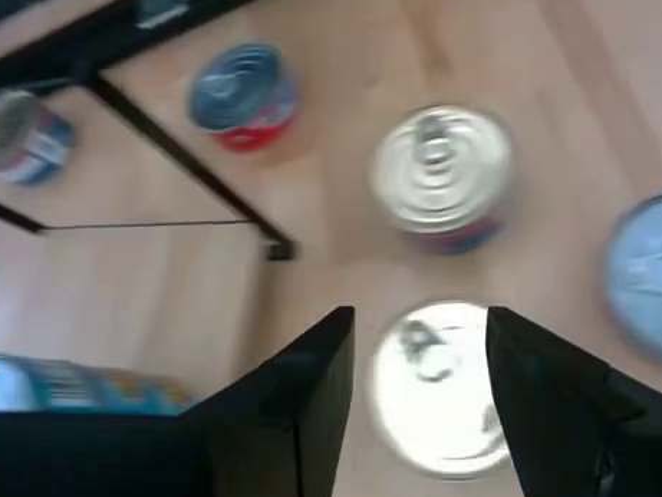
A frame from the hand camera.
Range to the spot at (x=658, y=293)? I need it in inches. 8 in
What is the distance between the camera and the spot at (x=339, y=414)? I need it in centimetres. 8 cm
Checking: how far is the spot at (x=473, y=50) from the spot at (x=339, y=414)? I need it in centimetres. 32 cm
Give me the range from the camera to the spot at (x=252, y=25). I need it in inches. 17 in
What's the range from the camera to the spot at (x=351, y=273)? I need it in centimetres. 30 cm
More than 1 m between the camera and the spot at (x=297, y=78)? No
